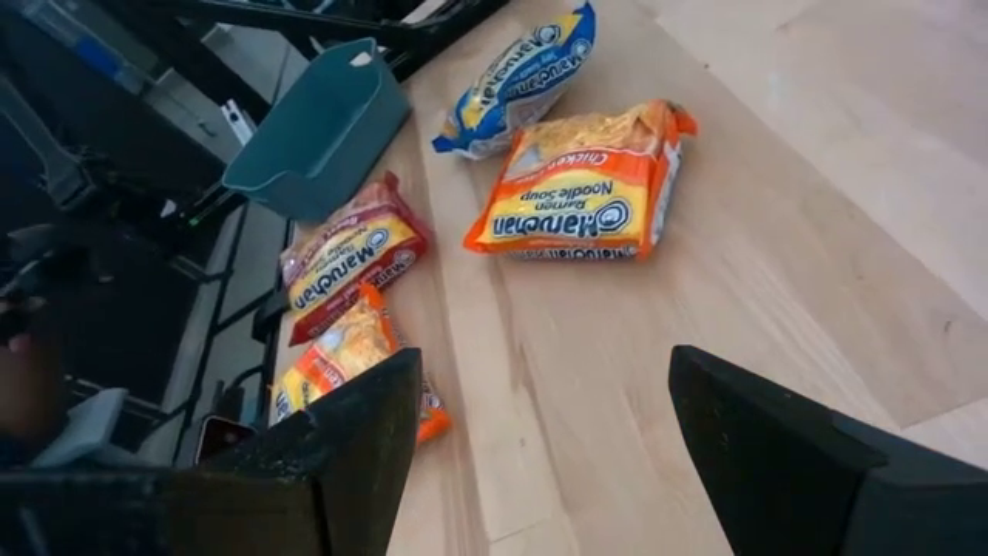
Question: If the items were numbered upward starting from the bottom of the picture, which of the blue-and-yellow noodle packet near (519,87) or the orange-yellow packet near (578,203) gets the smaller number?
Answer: The orange-yellow packet.

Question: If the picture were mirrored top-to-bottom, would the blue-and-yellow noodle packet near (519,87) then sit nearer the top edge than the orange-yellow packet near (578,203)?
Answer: No.

